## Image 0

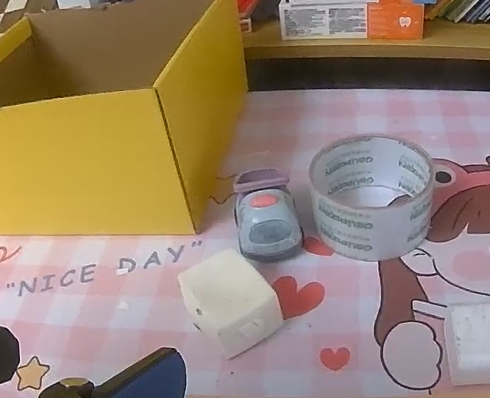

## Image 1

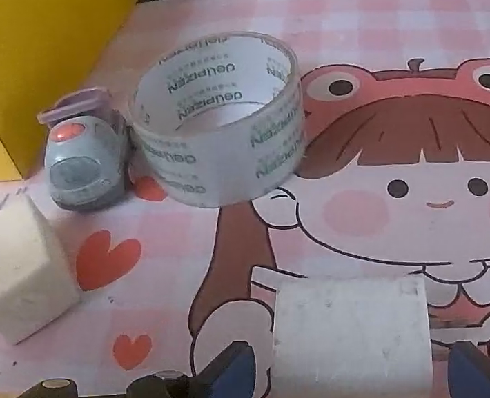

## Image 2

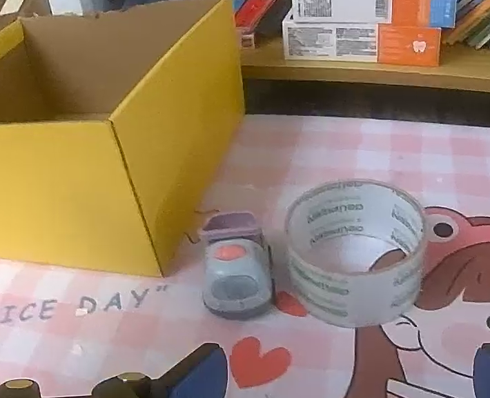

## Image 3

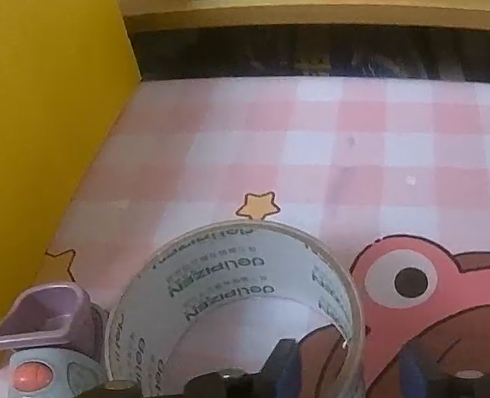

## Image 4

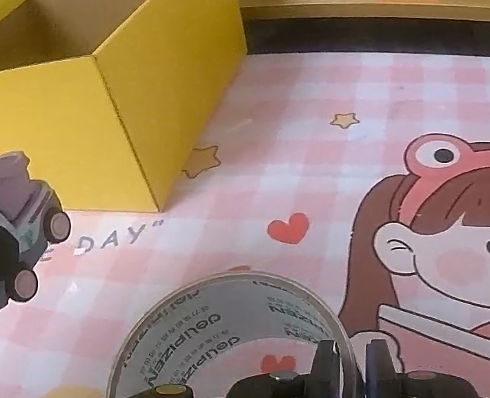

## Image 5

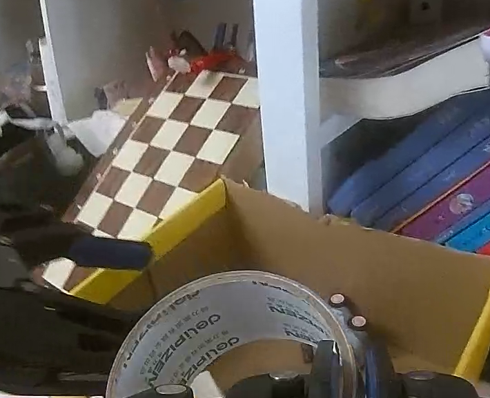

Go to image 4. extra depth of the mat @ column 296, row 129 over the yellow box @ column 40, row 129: 6.5 cm.
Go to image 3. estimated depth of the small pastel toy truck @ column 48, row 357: 16.2 cm.
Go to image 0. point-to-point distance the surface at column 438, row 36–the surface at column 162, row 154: 32.9 cm.
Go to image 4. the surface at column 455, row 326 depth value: 23.0 cm.
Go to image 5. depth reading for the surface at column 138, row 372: 15.7 cm.
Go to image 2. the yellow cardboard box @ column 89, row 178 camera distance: 29.1 cm.
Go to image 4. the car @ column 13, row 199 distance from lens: 18.9 cm.
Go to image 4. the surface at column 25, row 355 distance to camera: 27.7 cm.
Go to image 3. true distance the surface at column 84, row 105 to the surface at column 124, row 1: 11.1 cm.
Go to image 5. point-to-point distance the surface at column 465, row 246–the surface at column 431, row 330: 9.4 cm.
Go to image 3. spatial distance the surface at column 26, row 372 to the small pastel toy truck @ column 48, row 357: 0.9 cm.
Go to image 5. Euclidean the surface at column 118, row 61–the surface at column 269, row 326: 64.2 cm.
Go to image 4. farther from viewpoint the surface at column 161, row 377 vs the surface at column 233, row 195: The surface at column 233, row 195.
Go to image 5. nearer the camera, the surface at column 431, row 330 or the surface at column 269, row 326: The surface at column 269, row 326.
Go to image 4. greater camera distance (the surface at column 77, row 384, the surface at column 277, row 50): The surface at column 277, row 50.
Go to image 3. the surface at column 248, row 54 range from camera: 36.6 cm.
